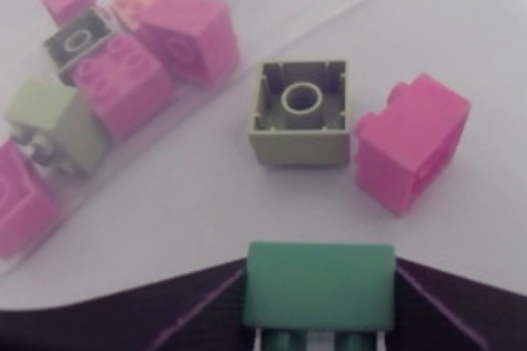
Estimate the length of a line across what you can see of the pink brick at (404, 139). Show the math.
Physical size ≈ 4.2 cm
Opposite edges: (363, 190), (447, 88)
Apparent size = sqrt((447 - 363)^2 + (190 - 88)^2) = 132 px
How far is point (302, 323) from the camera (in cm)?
8.6
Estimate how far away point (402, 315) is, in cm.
8.0
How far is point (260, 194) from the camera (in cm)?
14.5
